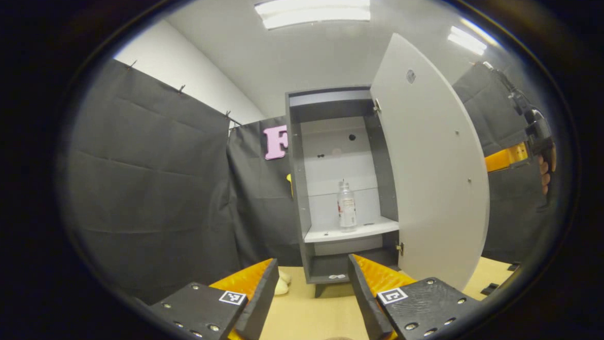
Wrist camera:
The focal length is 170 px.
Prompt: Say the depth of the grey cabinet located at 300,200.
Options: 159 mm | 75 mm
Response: 159 mm

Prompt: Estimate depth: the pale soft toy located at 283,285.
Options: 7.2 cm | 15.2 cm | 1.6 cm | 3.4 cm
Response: 15.2 cm

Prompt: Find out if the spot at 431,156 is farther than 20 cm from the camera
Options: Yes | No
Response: No

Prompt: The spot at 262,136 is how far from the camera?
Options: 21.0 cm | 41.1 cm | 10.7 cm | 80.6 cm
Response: 41.1 cm

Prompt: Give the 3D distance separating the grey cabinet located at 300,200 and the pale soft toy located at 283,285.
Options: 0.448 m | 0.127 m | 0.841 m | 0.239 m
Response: 0.127 m

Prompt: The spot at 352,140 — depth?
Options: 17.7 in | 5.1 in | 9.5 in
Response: 9.5 in

